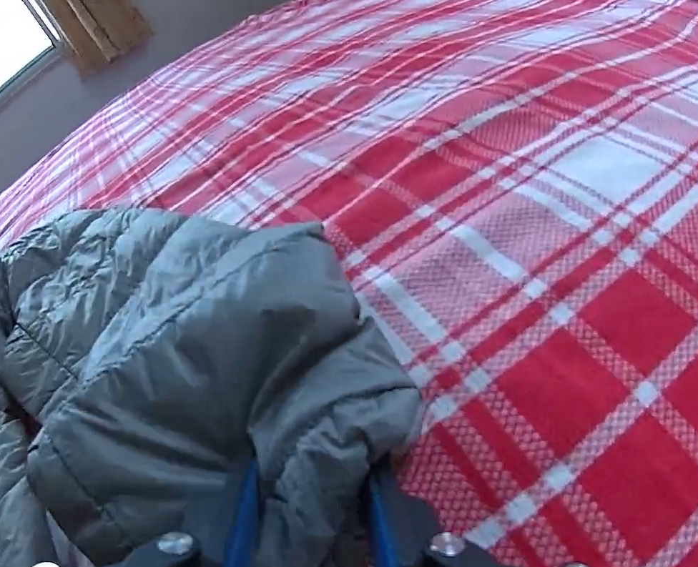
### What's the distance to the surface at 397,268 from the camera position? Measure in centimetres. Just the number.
18.5

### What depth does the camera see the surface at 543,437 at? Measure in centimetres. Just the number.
11.3

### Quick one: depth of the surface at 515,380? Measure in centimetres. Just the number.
13.0

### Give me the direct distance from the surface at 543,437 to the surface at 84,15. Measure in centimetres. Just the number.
227.5

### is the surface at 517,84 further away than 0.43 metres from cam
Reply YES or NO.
NO

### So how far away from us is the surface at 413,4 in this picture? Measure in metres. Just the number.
0.603

